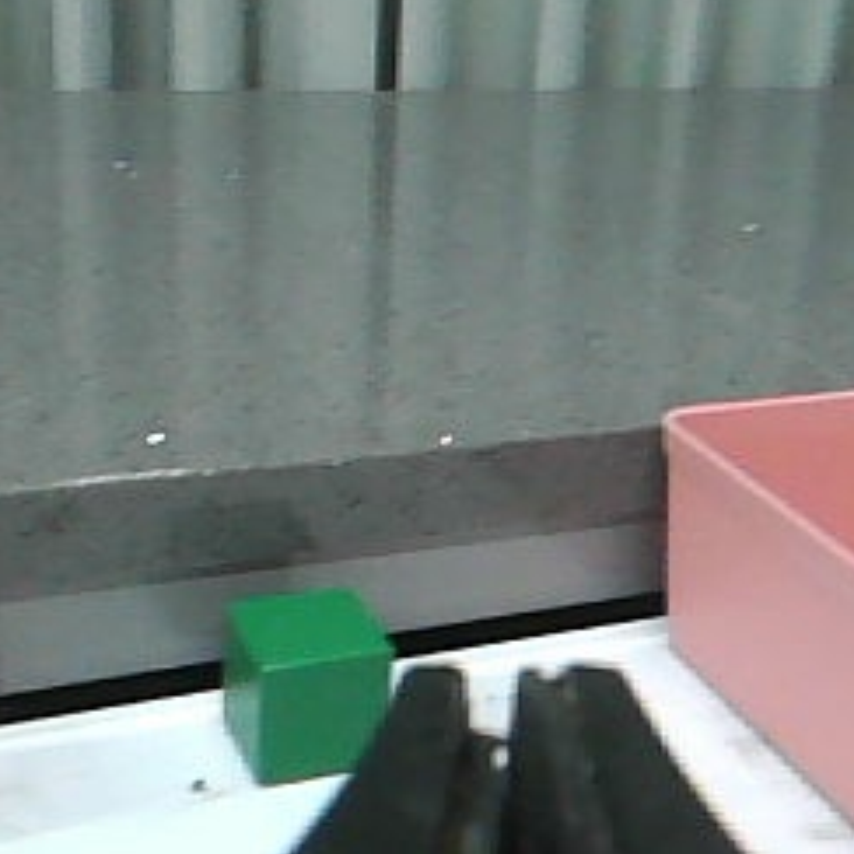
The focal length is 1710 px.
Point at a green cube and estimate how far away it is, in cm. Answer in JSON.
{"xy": [306, 652], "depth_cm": 59.1}
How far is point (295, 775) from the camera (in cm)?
60.1
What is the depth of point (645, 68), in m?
1.398
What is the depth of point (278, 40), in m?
1.263
